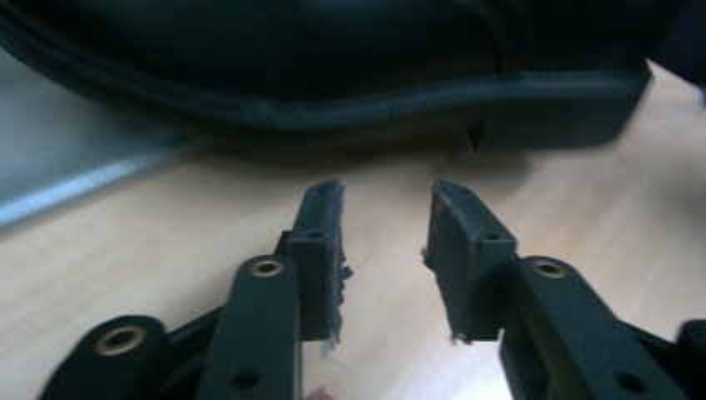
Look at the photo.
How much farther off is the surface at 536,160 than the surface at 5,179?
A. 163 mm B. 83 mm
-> B
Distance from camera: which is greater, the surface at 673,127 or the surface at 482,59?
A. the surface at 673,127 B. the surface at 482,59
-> A
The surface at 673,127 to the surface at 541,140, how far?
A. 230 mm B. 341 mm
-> A
